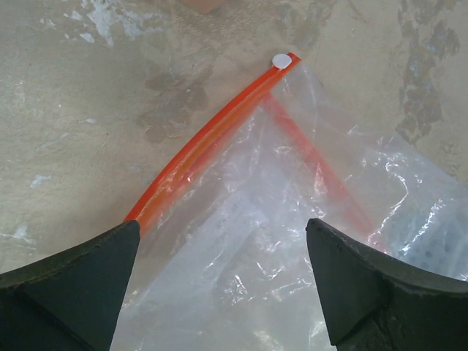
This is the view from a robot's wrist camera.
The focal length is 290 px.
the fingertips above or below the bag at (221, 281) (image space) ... Above.
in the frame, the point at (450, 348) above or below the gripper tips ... Below.
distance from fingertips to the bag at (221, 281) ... 14.0 centimeters.
